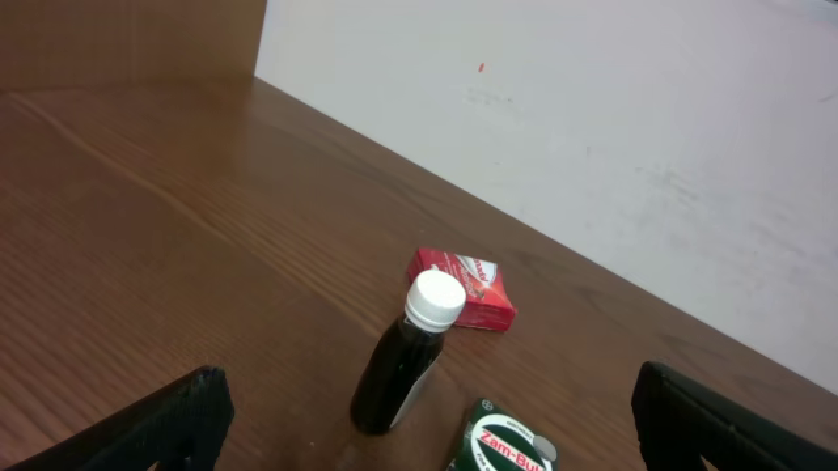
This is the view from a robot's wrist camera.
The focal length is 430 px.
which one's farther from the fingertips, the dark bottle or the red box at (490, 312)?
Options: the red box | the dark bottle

the red box

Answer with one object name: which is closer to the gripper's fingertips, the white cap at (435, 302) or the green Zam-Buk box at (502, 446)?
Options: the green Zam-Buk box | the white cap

the white cap

